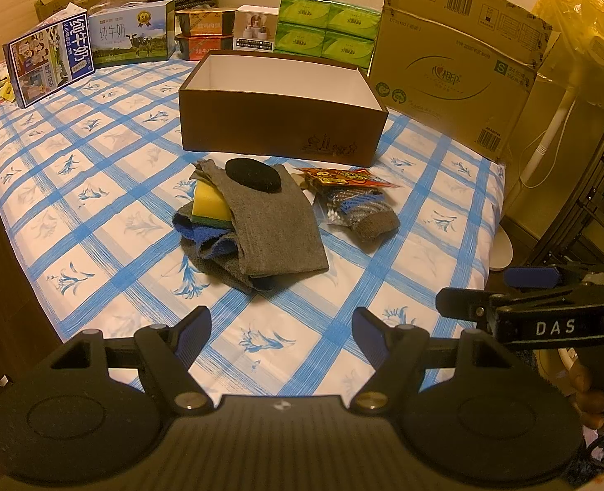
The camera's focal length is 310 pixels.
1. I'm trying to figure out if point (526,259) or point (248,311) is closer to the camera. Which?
point (248,311)
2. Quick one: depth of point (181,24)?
roughly 28.1 inches
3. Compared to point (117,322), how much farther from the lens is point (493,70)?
roughly 8.7 inches
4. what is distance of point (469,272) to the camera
roughly 16.4 inches
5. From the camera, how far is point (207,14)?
roughly 27.3 inches
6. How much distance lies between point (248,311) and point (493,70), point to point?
roughly 27.7 inches
